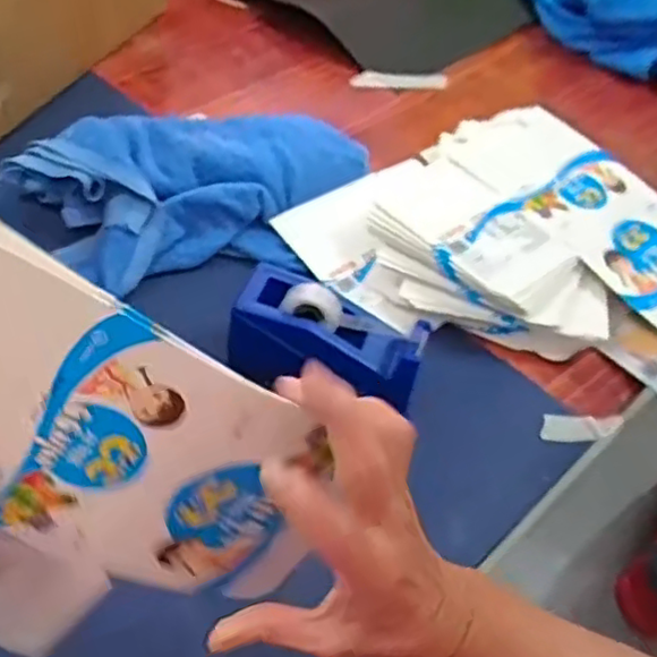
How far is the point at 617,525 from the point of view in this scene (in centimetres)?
127.7

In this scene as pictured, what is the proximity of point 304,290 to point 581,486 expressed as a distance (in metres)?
1.31

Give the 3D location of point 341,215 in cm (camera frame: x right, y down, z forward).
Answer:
(0.8, -10.2, 70.7)

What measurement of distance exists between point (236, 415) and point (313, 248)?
38.9 cm

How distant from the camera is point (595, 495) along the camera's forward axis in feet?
5.46

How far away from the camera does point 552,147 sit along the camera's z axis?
0.79 meters

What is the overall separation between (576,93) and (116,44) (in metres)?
0.58

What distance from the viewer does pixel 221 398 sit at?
1.014 ft

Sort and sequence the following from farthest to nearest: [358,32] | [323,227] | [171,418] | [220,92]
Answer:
[358,32] → [220,92] → [323,227] → [171,418]

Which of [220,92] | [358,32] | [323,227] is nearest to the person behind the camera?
[323,227]

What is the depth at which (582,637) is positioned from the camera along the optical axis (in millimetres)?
360

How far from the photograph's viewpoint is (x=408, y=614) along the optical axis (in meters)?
0.32

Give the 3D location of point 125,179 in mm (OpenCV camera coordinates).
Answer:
(-181, -129, 637)

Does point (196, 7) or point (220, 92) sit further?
point (196, 7)

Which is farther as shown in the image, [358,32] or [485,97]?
[358,32]

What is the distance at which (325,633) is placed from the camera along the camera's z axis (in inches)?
12.59

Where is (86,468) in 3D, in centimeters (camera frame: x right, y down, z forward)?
(-11.3, 6.5, 31.6)

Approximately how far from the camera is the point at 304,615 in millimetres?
324

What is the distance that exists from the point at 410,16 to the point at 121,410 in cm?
99.3

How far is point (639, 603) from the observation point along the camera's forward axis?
113.9cm

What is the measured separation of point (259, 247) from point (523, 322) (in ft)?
0.79

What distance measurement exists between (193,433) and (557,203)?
1.694 feet

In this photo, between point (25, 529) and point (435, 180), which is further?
point (435, 180)
